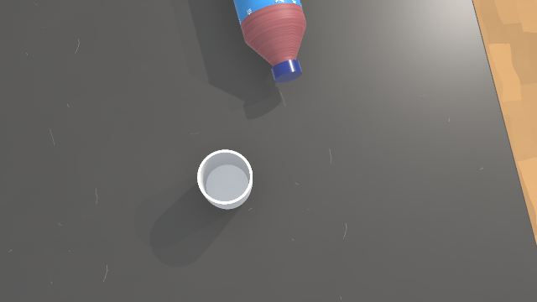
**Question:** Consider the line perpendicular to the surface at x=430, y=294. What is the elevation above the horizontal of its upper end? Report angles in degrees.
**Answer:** About 90°

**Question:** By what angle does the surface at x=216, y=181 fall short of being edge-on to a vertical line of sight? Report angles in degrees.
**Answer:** About 90°

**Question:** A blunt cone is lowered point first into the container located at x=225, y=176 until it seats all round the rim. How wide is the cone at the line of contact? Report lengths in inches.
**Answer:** About 2 inches

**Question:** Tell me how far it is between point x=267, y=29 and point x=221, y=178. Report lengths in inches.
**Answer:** About 6 inches

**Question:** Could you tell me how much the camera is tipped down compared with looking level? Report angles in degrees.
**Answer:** About 77°

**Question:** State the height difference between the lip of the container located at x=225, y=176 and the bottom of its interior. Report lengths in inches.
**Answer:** About 2 inches

